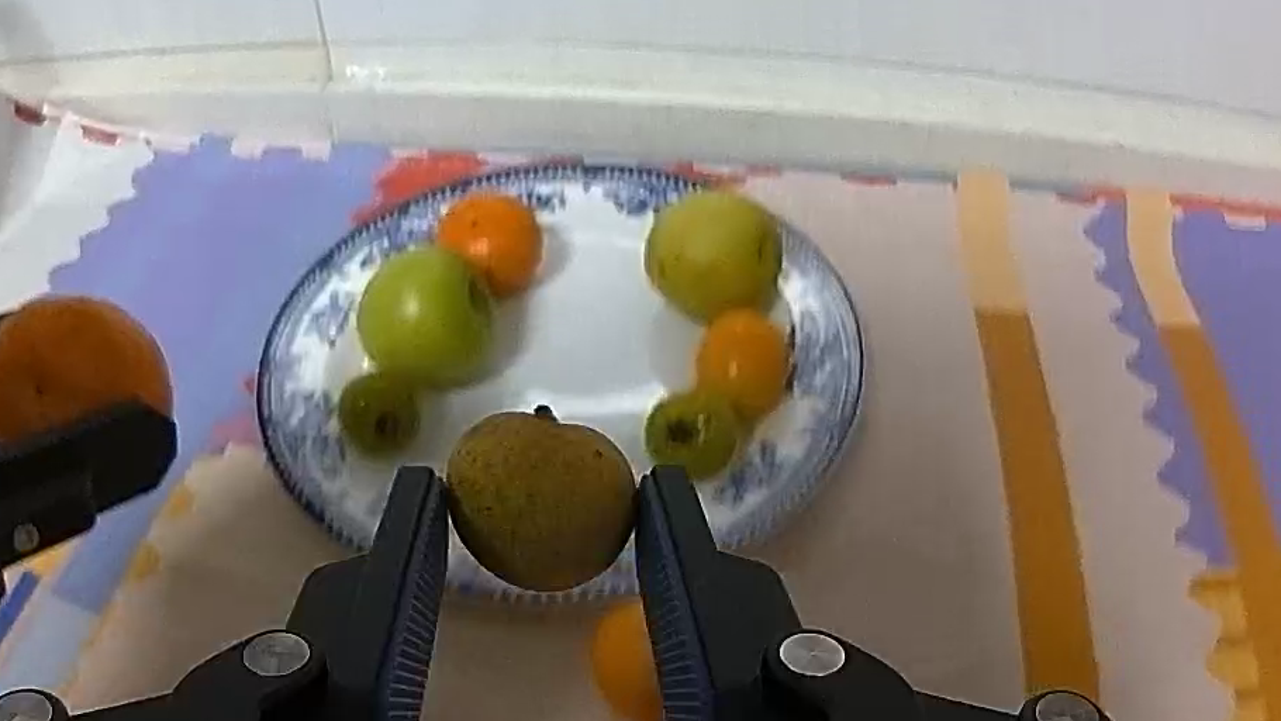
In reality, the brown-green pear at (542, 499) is 3cm wide.
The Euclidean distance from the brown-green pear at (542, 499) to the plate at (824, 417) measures 18cm.
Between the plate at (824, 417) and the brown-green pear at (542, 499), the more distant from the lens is the plate.
